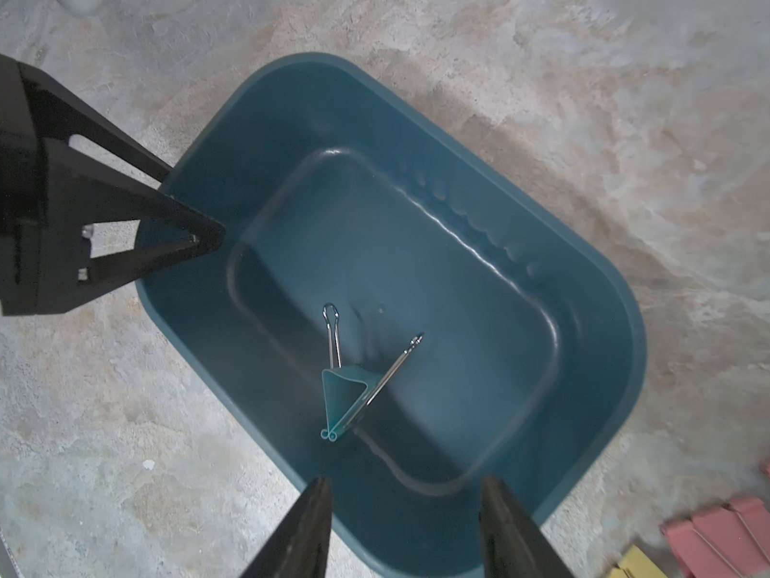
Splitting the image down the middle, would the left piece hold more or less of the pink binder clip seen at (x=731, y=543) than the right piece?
Less
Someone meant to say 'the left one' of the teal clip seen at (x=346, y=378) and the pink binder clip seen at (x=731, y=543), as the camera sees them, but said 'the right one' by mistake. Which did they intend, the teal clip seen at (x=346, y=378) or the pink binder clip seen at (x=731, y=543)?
The teal clip
